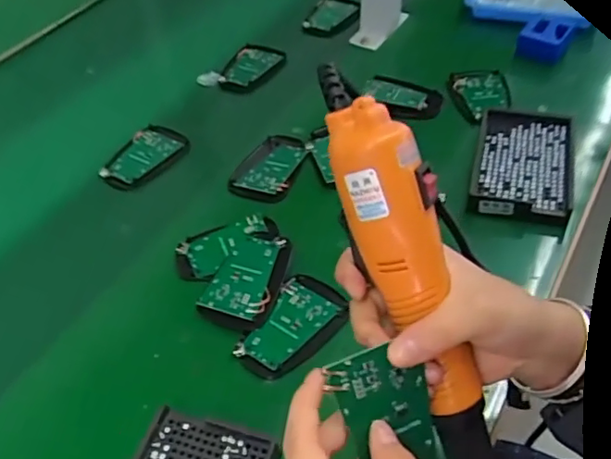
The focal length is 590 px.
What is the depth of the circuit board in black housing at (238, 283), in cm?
50.1
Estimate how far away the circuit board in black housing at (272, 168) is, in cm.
60.9
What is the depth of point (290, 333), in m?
0.472
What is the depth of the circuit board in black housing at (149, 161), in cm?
63.9
